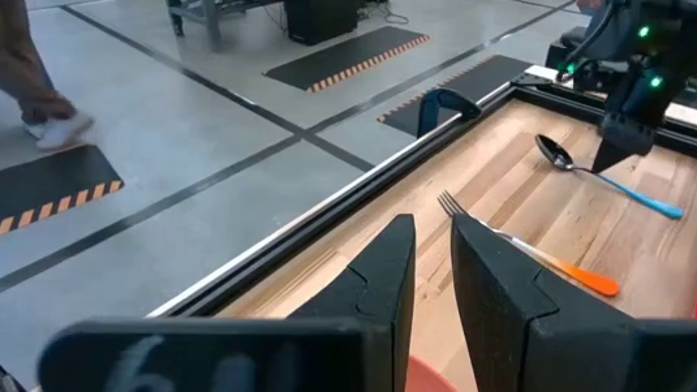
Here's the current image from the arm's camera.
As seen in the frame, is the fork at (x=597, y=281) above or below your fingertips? The fork at (x=597, y=281) appears below the fingertips in the frame.
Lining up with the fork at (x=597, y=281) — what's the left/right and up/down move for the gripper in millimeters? Needs 188 millimeters right and 202 millimeters down to point at the fork at (x=597, y=281).
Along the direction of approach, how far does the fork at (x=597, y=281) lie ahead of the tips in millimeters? Still 258 millimeters.
